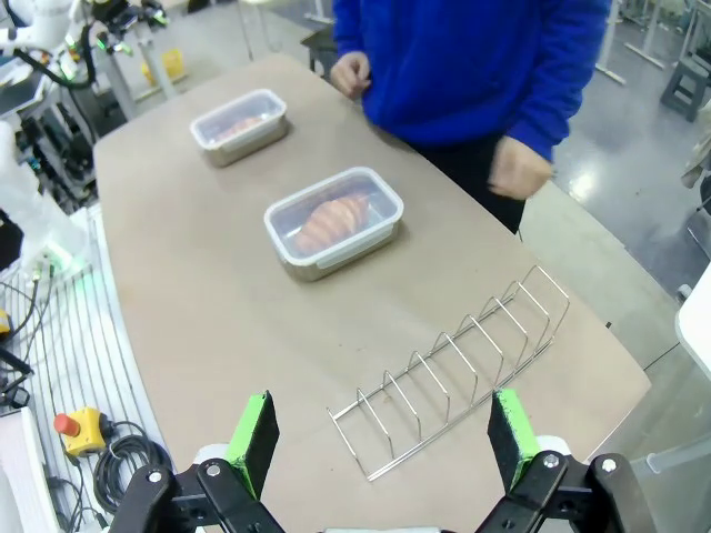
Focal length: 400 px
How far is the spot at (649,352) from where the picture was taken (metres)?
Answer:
1.295 metres
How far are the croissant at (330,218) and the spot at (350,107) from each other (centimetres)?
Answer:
35.7 centimetres
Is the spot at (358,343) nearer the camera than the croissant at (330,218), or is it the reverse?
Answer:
the spot at (358,343)
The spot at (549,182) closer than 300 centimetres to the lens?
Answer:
yes
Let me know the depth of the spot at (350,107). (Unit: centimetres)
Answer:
82.7 centimetres
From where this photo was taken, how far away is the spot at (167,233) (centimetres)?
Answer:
67.7 centimetres
